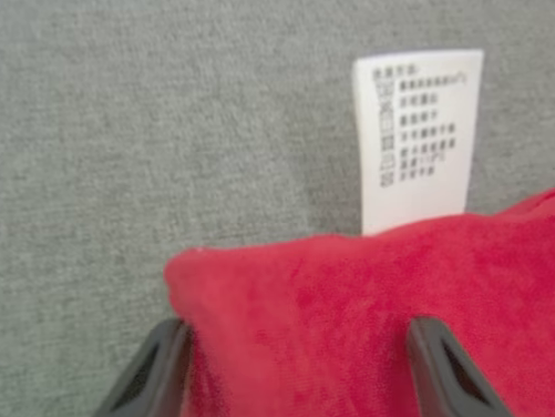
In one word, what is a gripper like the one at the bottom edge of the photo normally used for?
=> Grasping
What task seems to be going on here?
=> Handling a cloth item
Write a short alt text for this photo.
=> A gripper reaches toward soft red fabric with a white printed tag, lying on a grey woven surface.
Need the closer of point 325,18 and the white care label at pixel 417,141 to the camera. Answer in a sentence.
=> When point 325,18 and the white care label at pixel 417,141 are compared by distance to the camera, the closer is the white care label at pixel 417,141.
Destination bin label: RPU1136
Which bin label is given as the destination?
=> The destination bin label is RPU1136.
